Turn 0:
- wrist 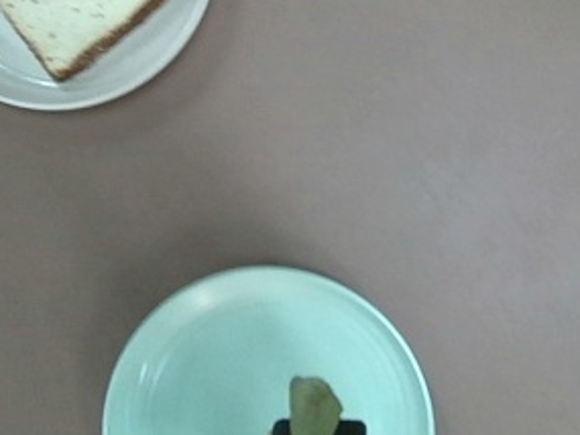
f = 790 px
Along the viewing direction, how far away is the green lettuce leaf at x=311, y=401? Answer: around 16.0 cm
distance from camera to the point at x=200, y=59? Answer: around 50.7 cm
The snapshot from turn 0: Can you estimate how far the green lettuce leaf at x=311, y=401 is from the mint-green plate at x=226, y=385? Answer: around 34.5 cm
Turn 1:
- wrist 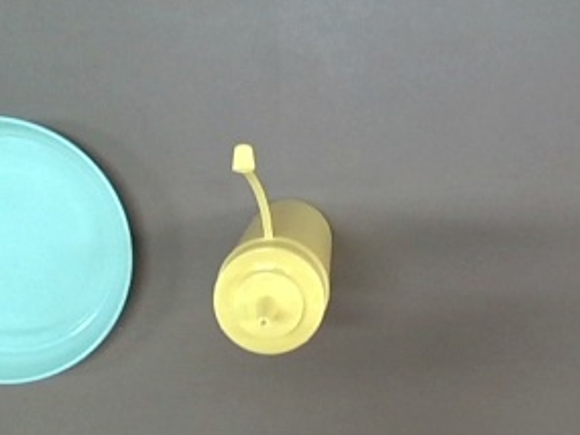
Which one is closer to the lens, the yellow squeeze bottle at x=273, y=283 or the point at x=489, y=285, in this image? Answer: the yellow squeeze bottle at x=273, y=283
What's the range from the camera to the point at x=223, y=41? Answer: around 57.8 cm
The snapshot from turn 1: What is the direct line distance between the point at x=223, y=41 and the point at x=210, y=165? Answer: around 9.2 cm
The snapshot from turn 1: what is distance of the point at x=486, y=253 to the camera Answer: around 58.2 cm
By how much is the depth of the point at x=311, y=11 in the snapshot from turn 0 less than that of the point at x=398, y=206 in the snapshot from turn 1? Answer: 8.7 cm
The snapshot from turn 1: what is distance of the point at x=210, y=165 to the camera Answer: around 59.4 cm
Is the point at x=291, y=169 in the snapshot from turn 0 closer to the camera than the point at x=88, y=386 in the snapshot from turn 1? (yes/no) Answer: yes
